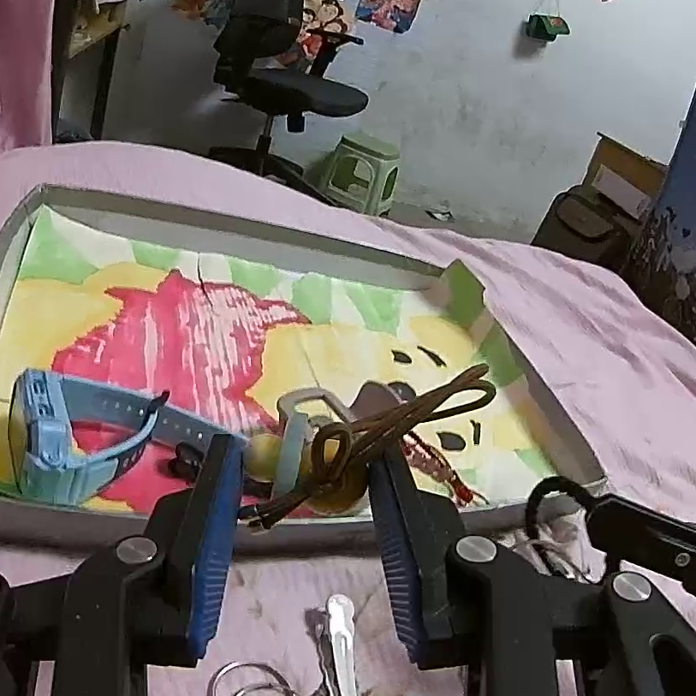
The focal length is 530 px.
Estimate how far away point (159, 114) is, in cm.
200.0
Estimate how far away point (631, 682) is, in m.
0.05
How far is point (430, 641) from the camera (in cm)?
6.4
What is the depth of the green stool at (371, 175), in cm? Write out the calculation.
Physical size ≈ 29.7 cm
Edges: (328, 161), (396, 183)
Size in pixels = √((396 - 328)² + (183 - 161)²) = 71 px
Depth = focal length · physical size / size in pixels = 530 · 29.7 / 71 = 221.7 cm
